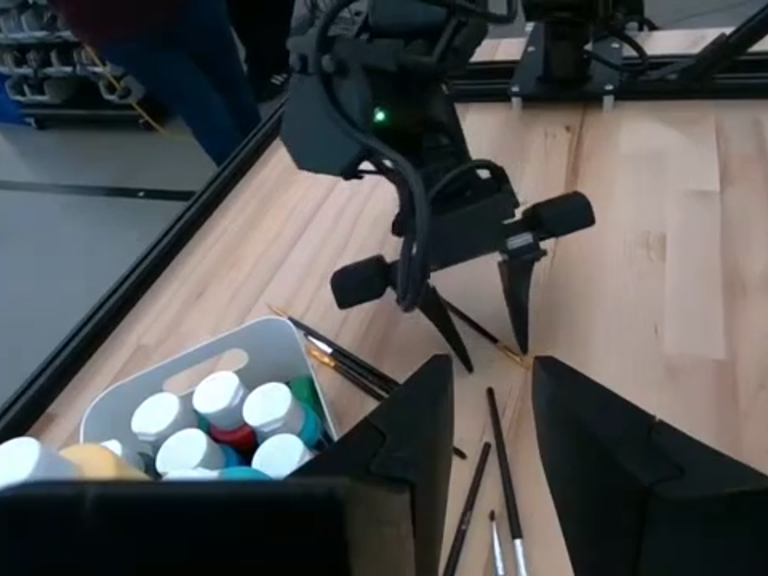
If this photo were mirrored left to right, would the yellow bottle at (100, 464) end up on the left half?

no

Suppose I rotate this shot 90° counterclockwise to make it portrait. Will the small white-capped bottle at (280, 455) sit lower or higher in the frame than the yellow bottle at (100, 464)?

higher

